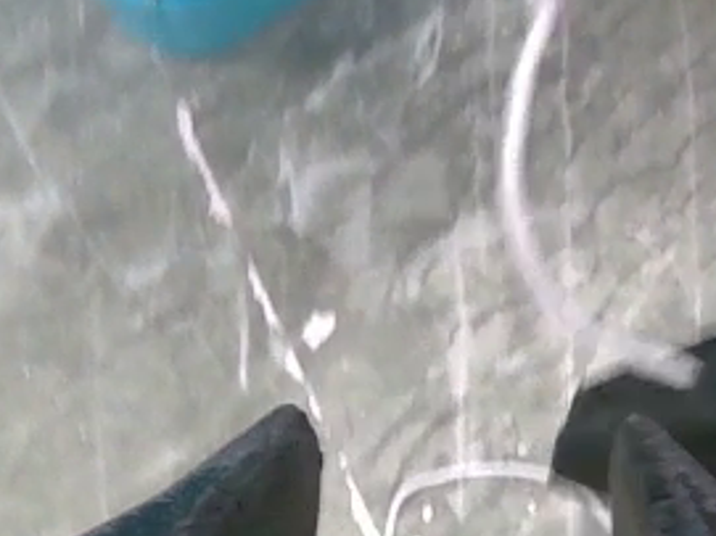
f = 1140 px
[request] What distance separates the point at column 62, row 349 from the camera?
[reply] roughly 28.1 cm
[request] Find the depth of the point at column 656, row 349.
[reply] roughly 29.3 cm
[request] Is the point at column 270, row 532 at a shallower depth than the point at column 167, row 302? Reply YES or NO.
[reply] YES
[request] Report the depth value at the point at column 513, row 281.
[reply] roughly 29.0 cm
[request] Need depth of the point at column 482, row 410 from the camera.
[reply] roughly 28.9 cm
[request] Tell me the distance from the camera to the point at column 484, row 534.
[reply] roughly 28.8 cm
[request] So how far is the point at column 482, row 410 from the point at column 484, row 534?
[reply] roughly 3.2 cm
